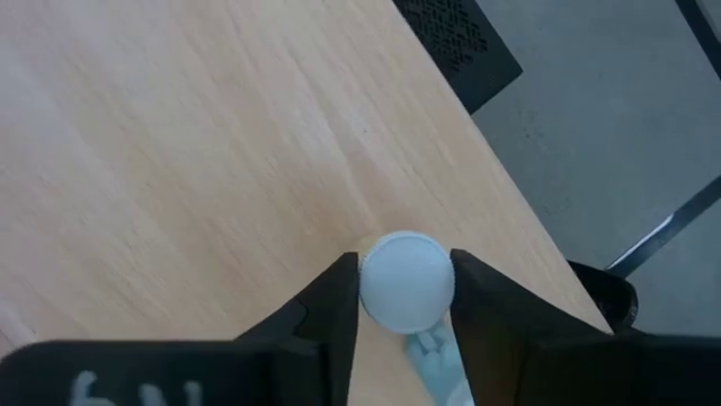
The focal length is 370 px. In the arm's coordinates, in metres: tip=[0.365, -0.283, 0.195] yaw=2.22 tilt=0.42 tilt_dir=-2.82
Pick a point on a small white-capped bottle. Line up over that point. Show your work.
Small white-capped bottle: pixel (407, 281)
Spot straight below the gripper: (398, 268)
Gap right in the image: about -0.001 m
Gap up in the image: about 0.000 m
Image right, in the arm's axes = (cos(yaw), sin(yaw)) = (cos(2.22), sin(2.22)) = (-0.605, 0.797)
Image up, in the arm's axes = (-sin(yaw), cos(yaw)) = (-0.797, -0.605)
Move = gap right * image right + gap up * image up = -0.001 * (-0.605, 0.797) + 0.000 * (-0.797, -0.605) = (0.001, -0.001) m
New position = tip + move = (0.365, -0.283) + (0.001, -0.001) = (0.366, -0.284) m
Distance to move = sqrt(0.001^2 + (-0.001)^2) = 0.001 m
Lined up before the move (within 0.02 m)? 0.001 < 0.02, so yes
